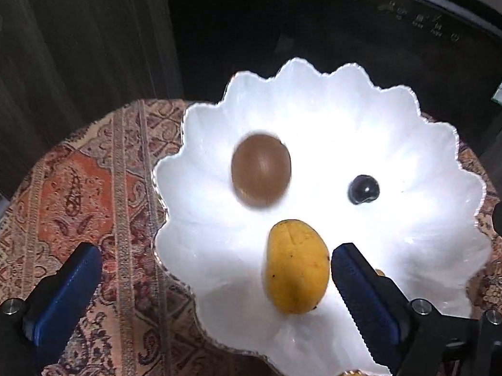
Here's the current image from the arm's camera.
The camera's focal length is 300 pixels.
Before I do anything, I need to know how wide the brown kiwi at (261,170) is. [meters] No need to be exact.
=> 0.05 meters wide.
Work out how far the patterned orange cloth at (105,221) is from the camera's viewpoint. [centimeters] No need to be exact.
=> It's 27 centimeters away.
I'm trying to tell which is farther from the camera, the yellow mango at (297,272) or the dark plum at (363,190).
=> Farther: the dark plum
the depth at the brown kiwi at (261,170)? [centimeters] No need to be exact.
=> About 23 centimeters from the camera.
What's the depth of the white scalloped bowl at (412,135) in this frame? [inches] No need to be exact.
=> 10 inches or so.
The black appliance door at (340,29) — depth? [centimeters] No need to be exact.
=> 36 centimeters or so.
